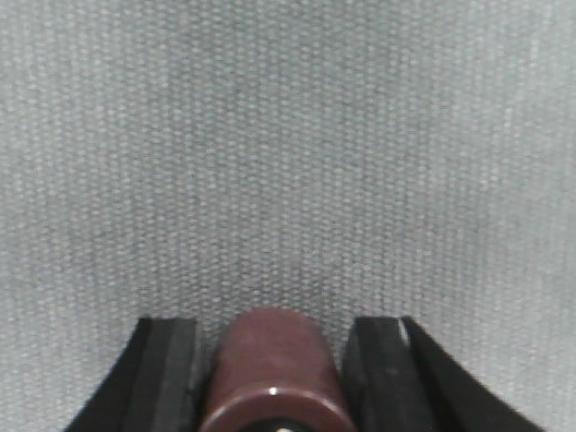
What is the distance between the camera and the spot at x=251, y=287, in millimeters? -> 134 millimeters.
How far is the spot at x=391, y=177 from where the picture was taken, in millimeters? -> 132 millimeters.
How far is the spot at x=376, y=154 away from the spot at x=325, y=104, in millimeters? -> 17 millimeters.
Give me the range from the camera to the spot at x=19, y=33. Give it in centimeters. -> 11.8 centimeters.
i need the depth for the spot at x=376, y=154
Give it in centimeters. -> 13.0 centimeters.
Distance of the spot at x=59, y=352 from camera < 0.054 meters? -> No.
